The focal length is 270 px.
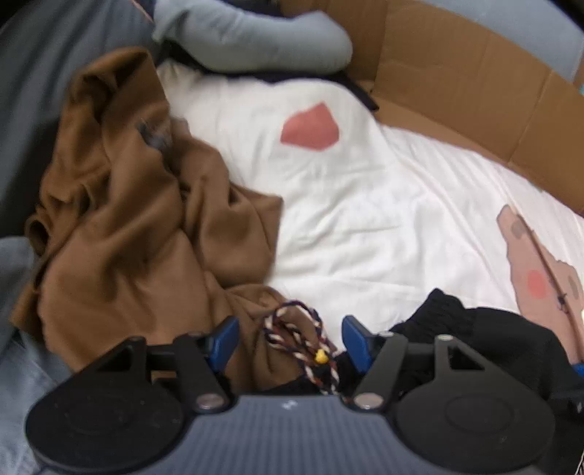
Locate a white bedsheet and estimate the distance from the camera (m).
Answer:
(365,219), 0.243 m

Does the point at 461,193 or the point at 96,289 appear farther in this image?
the point at 461,193

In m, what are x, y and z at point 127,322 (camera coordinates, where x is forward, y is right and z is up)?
(0.144, -0.102, -0.041)

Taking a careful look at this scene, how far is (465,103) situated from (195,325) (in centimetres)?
50.6

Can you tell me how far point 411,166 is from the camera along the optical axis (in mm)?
274

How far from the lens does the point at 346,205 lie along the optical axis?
24.8 cm

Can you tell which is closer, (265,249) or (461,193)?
(265,249)

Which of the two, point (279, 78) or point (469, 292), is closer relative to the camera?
point (469, 292)

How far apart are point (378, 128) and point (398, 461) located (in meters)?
0.332

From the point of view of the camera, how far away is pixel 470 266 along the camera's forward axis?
0.716ft

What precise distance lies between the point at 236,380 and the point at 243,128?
21.8 centimetres

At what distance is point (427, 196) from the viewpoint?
255 mm

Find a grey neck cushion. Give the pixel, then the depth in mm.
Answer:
[256, 40], 219 mm

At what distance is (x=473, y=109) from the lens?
331mm

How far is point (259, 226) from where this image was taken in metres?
0.207

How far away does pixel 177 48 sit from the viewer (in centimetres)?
24.5

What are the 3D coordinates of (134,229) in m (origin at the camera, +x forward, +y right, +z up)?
(0.156, -0.102, 0.019)

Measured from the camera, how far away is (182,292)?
156mm

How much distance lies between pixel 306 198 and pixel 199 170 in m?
0.098
